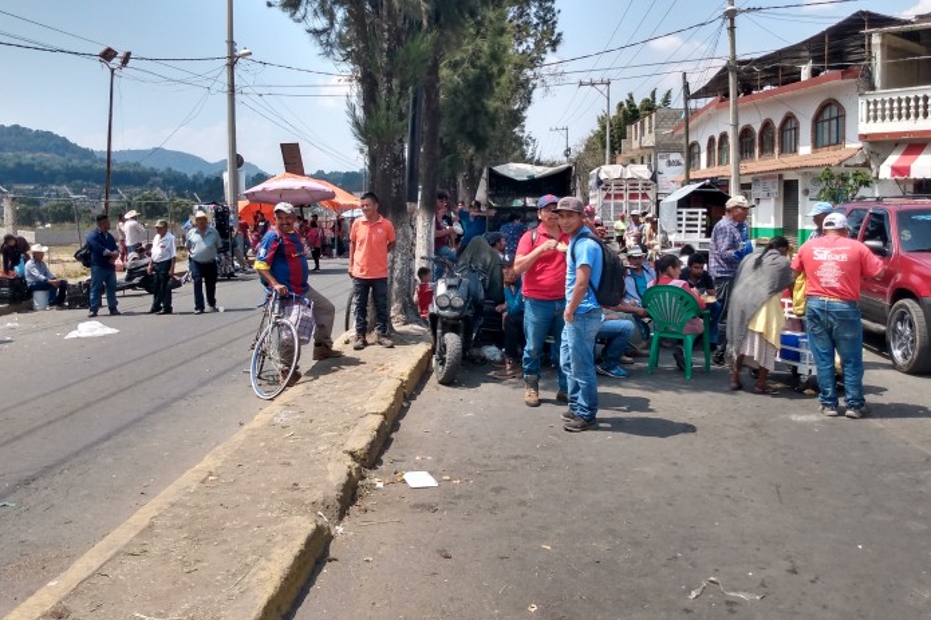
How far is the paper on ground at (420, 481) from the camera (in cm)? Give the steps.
Endpoints: (403, 480), (436, 480)
Real size ~ 21.4 cm
Size in the image = 436 - 403 = 33 px
Focal length ~ 840 px
Depth = focal length * real size / size in the image = 840 * 21.4 / 33 = 544.7 cm
